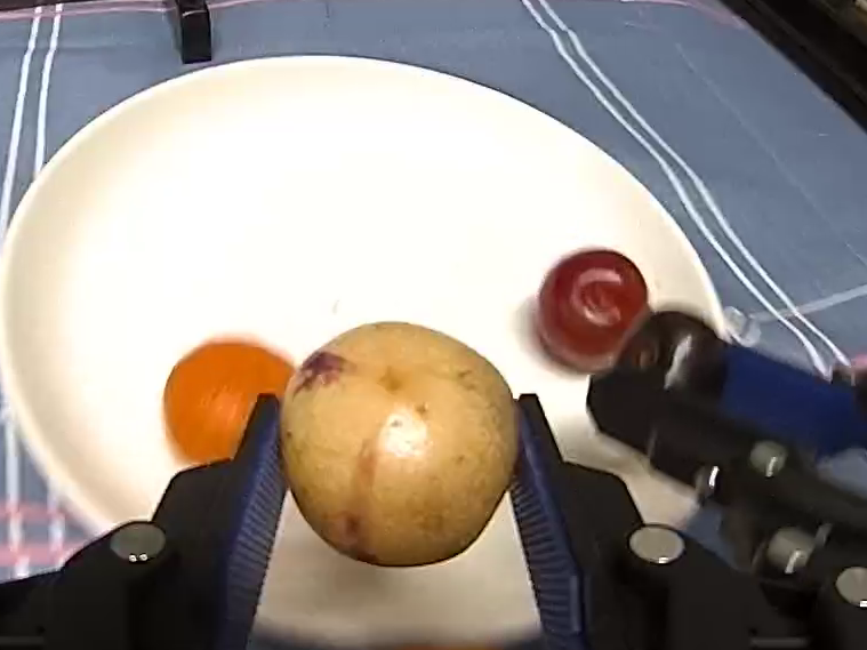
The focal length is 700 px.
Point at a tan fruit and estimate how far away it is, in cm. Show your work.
Pixel: (396, 426)
Edge pixels: (282, 444), (515, 444)
Size in the image = 515 - 282 = 233 px
True size ≈ 3.8 cm
Distance = focal length · true size / size in the image = 700 · 3.8 / 233 = 11.4 cm
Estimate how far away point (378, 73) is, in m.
0.323
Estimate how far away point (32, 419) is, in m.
0.166
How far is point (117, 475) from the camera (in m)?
0.177
